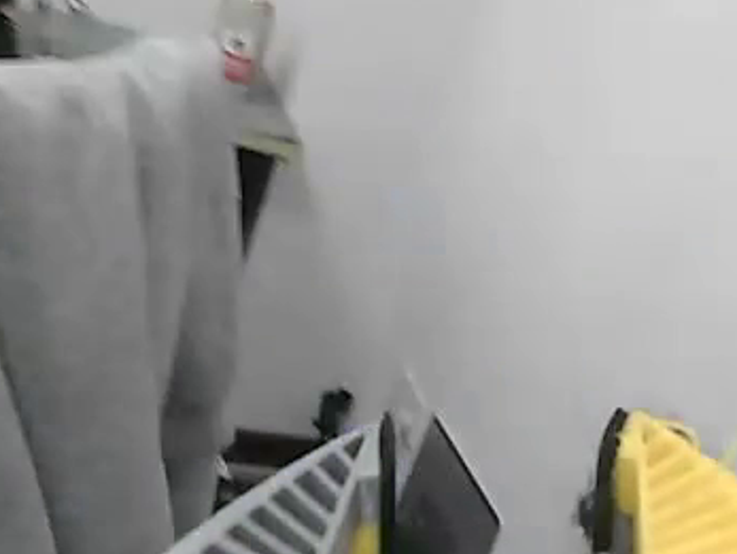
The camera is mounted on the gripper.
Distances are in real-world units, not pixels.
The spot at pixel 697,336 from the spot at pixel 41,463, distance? 662 millimeters
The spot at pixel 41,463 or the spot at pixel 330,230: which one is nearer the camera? the spot at pixel 41,463
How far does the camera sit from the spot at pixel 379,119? 1629 millimeters
